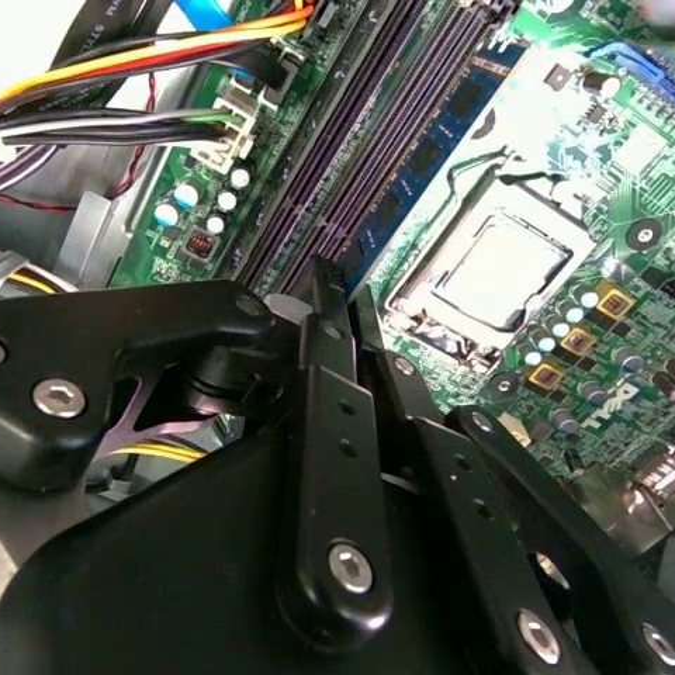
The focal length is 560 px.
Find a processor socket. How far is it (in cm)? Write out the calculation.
Pixel: (509, 249)
Edges: (425, 341), (549, 201)
Size in the image = √((549 - 425)² + (341 - 201)²) = 187 px
True size ≈ 6.5 cm
Depth = focal length · true size / size in the image = 560 · 6.5 / 187 = 19.5 cm
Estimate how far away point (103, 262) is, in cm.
20.9
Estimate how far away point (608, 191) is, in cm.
18.6
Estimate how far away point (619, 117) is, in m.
0.174
